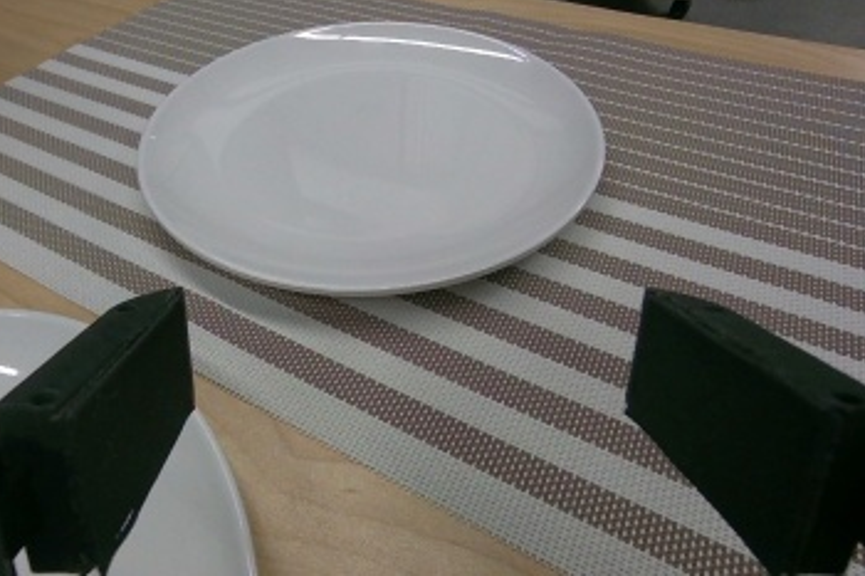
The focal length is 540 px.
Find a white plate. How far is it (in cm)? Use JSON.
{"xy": [374, 154], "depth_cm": 24.9}
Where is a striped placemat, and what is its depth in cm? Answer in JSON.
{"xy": [458, 381], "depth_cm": 17.2}
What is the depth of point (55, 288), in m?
0.207
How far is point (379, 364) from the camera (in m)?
0.177
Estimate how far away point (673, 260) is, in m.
0.202
